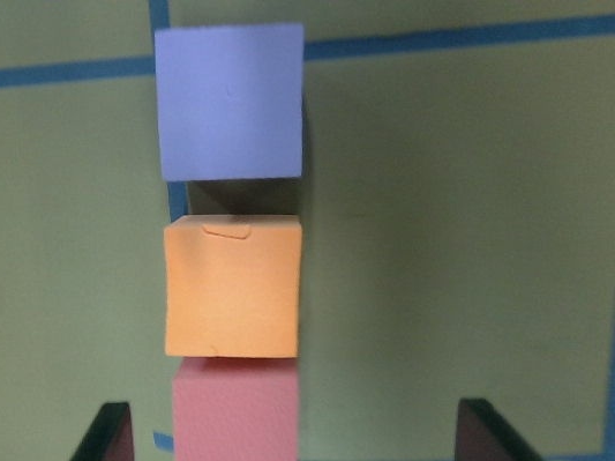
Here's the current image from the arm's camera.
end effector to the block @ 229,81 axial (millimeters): 82
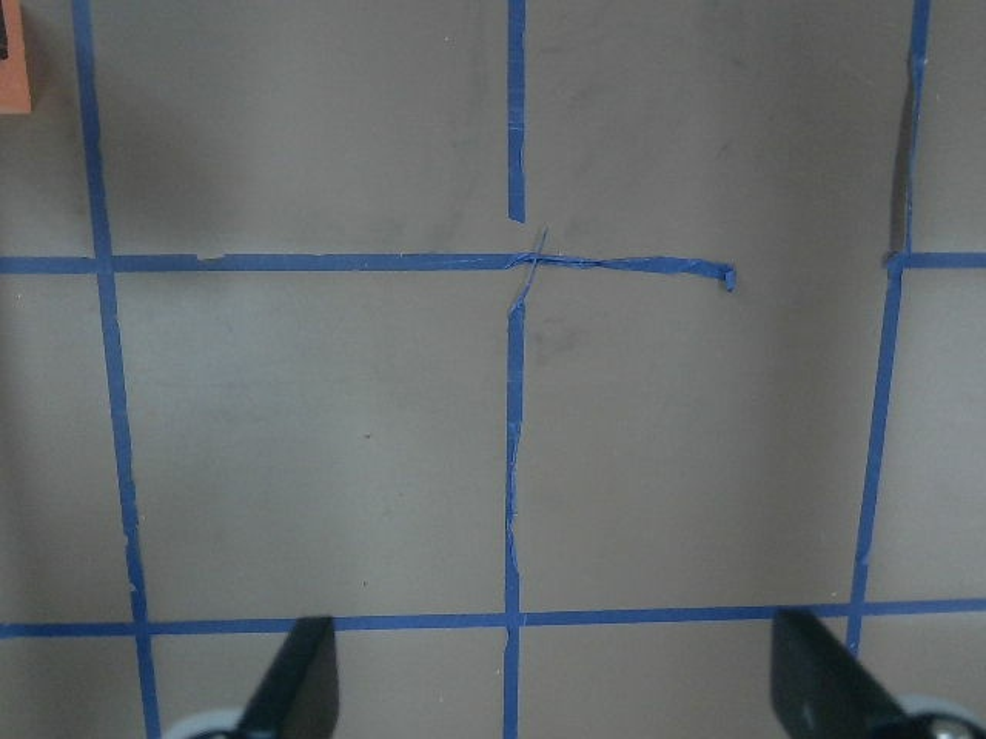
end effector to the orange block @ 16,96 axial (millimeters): 242
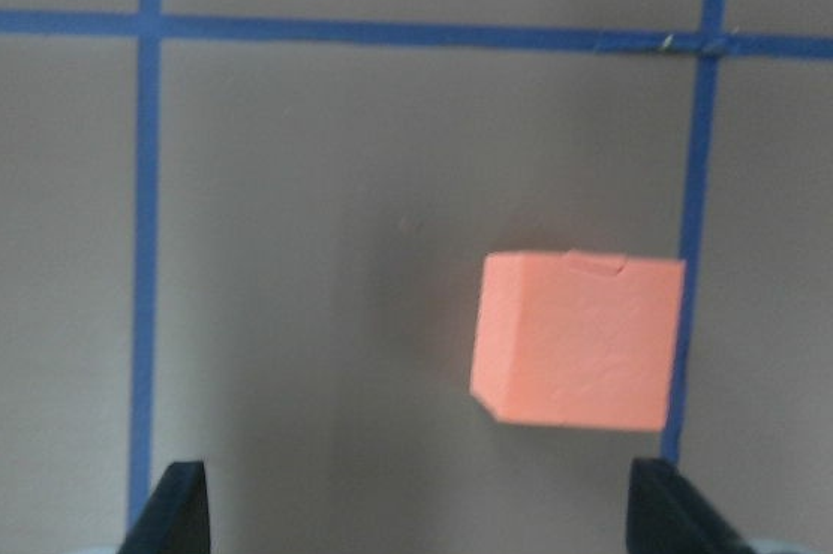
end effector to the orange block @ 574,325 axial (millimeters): 97
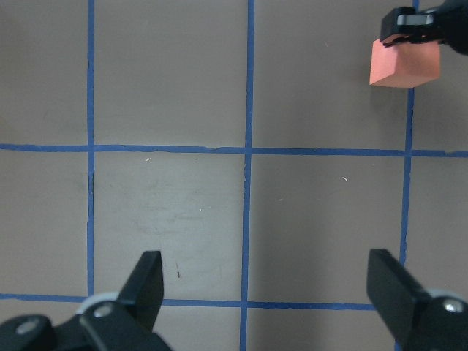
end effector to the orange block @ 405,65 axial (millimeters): 282
